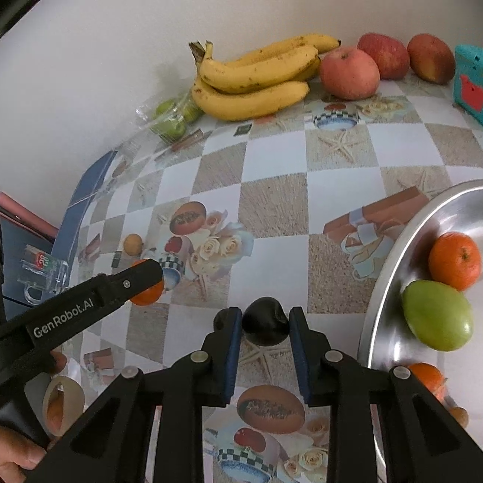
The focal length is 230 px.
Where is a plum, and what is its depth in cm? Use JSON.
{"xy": [266, 322], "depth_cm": 11.7}
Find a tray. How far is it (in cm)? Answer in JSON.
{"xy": [394, 297], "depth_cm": 12.0}
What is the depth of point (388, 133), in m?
0.18
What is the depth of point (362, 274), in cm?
15.2
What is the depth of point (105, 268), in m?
0.28
